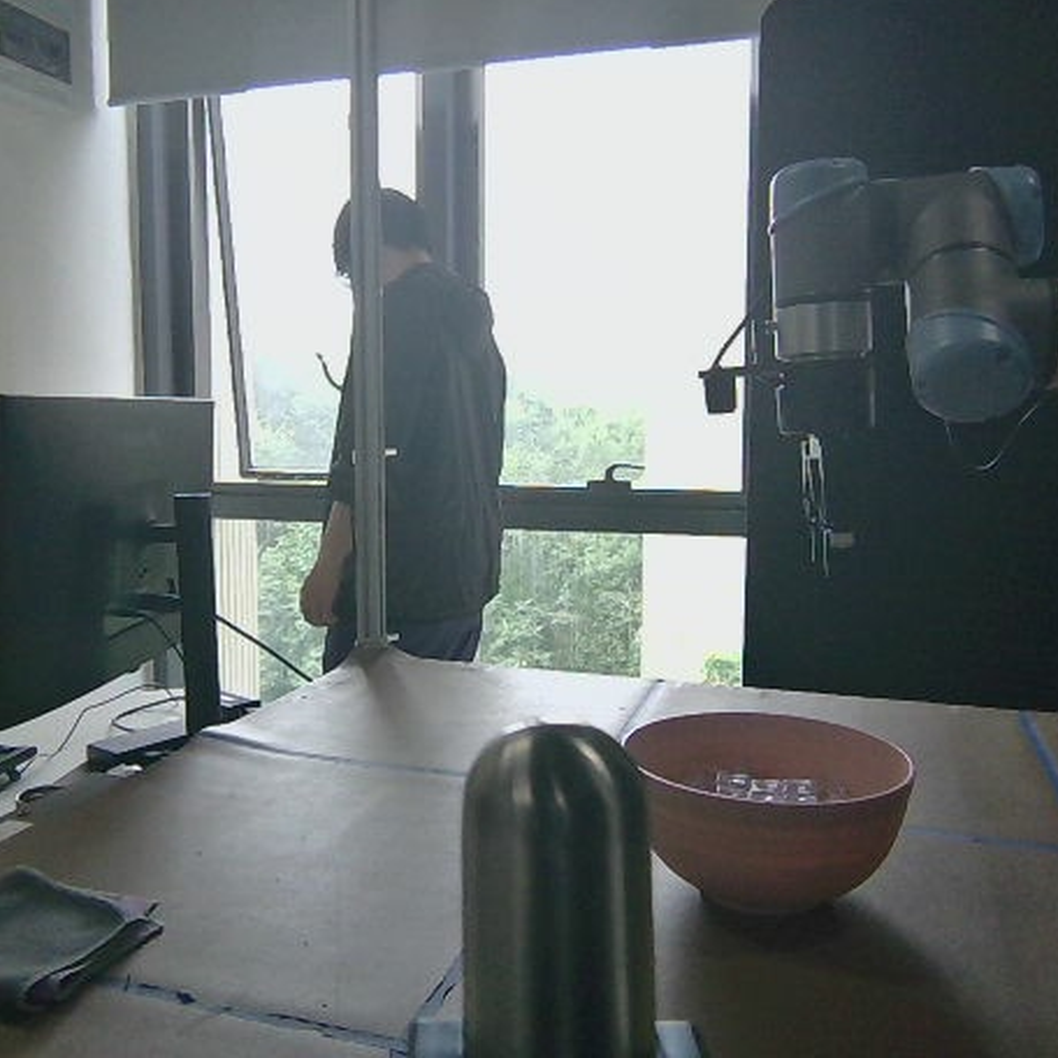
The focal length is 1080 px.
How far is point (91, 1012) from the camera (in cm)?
60.3
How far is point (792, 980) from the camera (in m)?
0.64
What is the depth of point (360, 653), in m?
1.42
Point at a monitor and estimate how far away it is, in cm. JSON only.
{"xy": [100, 551], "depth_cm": 118.5}
